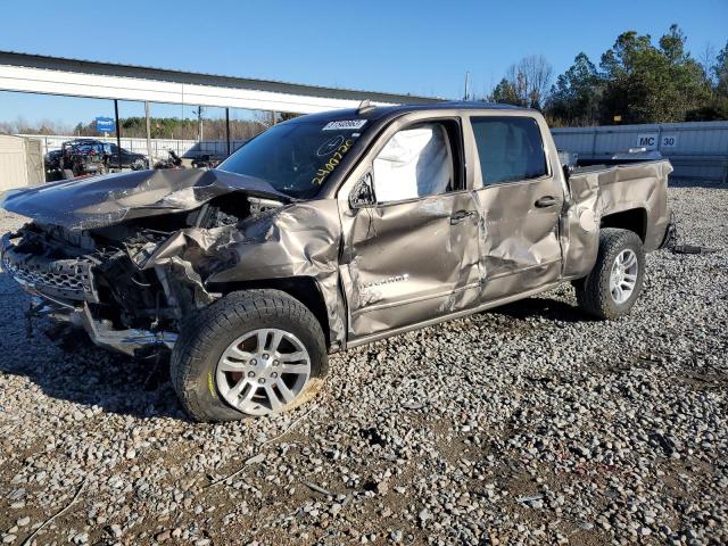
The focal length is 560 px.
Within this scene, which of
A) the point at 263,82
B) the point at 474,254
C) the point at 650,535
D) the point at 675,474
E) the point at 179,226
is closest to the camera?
the point at 650,535

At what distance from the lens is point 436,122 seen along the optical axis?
13.2 feet

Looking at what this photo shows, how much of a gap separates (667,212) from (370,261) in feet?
12.6

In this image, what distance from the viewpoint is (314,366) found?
3438 mm

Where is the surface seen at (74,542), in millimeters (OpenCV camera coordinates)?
(-1210, 1124, 2357)

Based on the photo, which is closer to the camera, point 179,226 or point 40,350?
point 179,226

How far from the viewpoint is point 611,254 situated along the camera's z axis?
5016mm

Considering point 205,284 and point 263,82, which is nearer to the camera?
point 205,284

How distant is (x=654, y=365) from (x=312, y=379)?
260 centimetres

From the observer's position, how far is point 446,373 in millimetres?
4039

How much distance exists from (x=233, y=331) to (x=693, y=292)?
17.5 feet

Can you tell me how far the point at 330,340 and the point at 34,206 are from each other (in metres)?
1.95

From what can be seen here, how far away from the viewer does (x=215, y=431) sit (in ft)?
10.5

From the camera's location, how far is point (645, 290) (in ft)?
20.8

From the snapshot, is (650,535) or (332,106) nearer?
(650,535)

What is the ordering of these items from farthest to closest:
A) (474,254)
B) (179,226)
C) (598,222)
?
1. (598,222)
2. (474,254)
3. (179,226)

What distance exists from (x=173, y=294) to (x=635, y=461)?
2664 mm

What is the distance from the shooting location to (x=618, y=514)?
8.28 feet

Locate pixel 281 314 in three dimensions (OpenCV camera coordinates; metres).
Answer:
(-0.47, 0.24, 3.23)

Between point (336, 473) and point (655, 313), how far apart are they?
4.06 meters

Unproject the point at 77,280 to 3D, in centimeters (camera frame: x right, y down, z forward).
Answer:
(-165, 4, 325)

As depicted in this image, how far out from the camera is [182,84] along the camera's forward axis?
21.8m

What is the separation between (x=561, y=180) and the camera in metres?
4.68
